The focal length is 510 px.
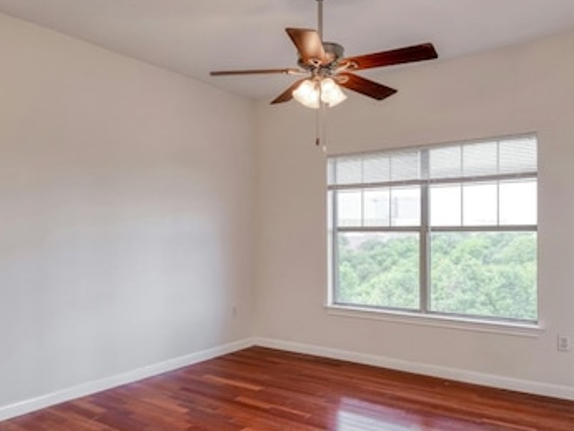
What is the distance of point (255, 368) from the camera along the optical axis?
471 centimetres

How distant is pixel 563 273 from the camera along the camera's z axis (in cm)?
407

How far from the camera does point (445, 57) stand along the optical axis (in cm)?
452

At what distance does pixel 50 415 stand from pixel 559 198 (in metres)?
4.11

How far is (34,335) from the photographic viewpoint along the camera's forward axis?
3483mm

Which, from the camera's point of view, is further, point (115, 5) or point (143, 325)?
point (143, 325)

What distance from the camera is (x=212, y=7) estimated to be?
3.42 meters

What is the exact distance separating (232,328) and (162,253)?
1.32 metres

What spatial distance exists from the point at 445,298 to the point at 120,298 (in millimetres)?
2855

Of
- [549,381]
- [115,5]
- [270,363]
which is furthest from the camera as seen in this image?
[270,363]

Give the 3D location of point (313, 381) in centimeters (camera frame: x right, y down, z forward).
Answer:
(21, 143, 432)

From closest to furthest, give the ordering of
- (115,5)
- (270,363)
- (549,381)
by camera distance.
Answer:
1. (115,5)
2. (549,381)
3. (270,363)

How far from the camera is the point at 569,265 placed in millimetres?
4050

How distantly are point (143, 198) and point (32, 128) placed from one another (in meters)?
1.14

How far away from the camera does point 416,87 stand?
4750 mm

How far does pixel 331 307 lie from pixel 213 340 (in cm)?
126

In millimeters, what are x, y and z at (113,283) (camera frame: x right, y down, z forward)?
(-1457, 574, 4096)

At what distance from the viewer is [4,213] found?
3.34 m

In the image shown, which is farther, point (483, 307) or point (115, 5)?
point (483, 307)

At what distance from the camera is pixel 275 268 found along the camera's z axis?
5.59 m

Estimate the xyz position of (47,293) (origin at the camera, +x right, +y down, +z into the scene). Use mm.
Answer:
(-1782, 581, 3580)

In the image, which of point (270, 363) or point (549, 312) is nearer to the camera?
point (549, 312)

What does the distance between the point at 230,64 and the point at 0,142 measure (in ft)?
6.70
